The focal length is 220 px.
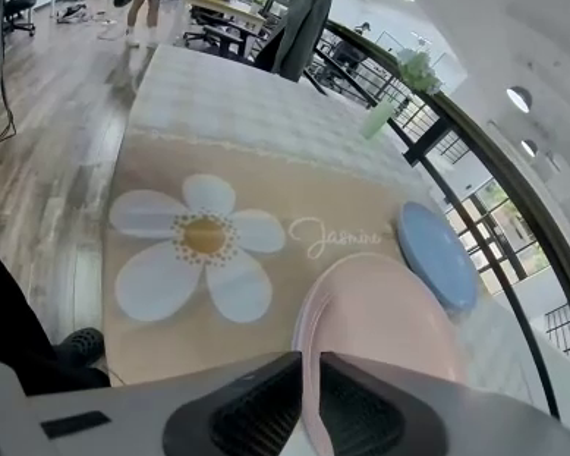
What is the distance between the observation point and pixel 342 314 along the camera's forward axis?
0.700 ft

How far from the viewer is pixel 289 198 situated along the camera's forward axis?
30.9cm

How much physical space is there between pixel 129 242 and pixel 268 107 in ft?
1.304

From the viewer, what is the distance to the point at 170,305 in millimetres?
168

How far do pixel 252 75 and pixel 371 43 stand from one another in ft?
2.790

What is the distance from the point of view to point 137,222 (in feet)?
0.642

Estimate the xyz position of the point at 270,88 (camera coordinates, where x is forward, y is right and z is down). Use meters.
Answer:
(0.530, -0.045, -0.359)

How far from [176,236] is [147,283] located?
0.053m

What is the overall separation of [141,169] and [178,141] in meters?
0.072

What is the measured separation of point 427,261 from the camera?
0.374m

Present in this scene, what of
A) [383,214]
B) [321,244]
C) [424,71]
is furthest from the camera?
[424,71]

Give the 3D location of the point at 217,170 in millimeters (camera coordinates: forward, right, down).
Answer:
(280, -87, -73)

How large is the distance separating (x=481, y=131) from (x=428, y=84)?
0.288 m

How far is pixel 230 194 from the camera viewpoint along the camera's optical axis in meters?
0.267

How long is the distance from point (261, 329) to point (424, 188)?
2.291 feet

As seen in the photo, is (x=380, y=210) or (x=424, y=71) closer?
(x=380, y=210)

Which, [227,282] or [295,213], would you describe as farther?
[295,213]

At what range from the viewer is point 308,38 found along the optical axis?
109.3 cm

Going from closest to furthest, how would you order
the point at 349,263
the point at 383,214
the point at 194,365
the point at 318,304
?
1. the point at 194,365
2. the point at 318,304
3. the point at 349,263
4. the point at 383,214

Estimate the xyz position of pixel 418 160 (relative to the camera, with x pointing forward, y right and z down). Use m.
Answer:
(0.791, 0.535, -0.286)

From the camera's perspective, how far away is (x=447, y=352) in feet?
0.703

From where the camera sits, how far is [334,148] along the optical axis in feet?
1.567

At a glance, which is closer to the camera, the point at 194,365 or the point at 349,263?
the point at 194,365
